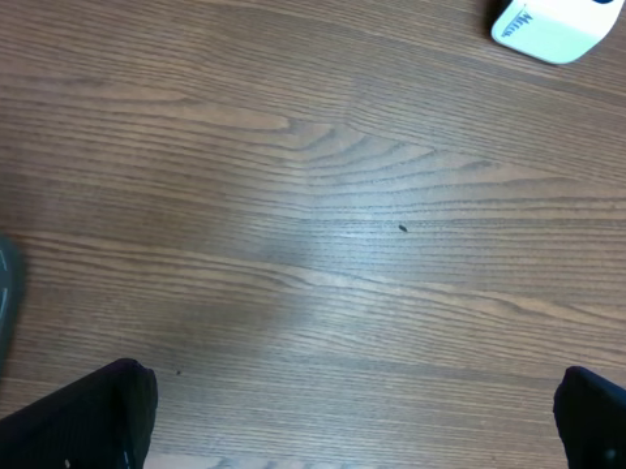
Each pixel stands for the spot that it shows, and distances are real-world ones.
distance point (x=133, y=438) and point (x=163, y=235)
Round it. 27 cm
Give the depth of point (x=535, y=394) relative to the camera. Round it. 38 cm
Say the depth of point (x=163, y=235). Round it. 35 cm
